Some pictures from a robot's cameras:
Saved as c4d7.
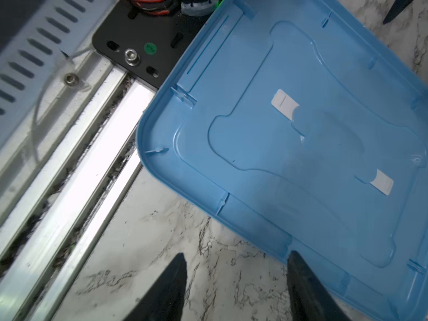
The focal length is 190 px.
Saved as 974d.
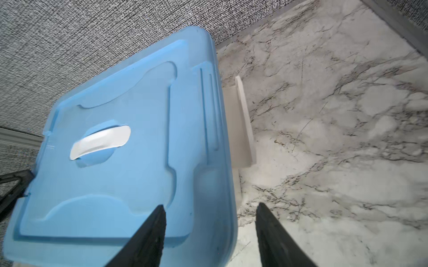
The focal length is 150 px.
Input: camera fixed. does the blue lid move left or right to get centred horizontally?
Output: right
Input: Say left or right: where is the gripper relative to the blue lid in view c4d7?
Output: left
